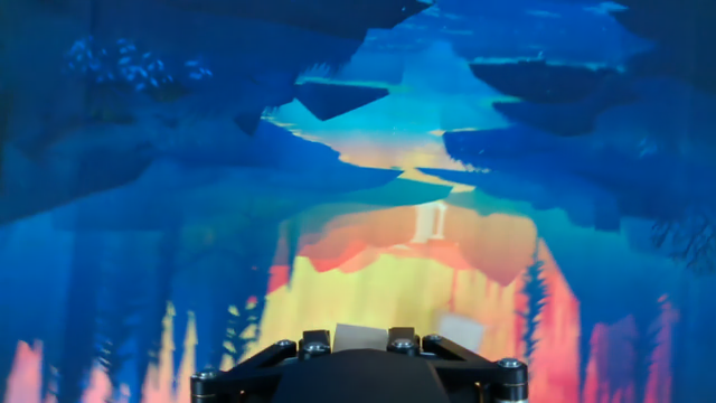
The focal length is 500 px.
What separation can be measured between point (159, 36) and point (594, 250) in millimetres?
345

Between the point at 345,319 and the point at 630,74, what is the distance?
272 mm

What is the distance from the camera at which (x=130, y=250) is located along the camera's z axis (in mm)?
352

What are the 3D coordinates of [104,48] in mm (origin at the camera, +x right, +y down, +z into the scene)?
(-182, -113, 357)

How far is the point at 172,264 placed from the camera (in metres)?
0.353

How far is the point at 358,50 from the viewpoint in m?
0.363

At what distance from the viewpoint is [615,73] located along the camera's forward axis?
36.8cm

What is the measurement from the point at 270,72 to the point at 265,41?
0.022 meters

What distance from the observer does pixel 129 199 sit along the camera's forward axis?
1.160ft

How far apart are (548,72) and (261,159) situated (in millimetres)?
216

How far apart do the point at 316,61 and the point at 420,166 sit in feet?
0.347

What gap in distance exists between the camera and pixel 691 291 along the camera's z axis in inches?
14.35

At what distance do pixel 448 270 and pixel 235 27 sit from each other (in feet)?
0.754

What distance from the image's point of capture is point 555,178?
1.196 feet

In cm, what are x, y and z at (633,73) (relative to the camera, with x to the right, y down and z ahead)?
(19.7, -9.8, 36.9)

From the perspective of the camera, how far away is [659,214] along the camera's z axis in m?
0.366

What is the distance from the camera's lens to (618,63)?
36.8 cm

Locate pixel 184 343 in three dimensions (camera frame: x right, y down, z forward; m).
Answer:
(-0.124, 0.093, 0.351)
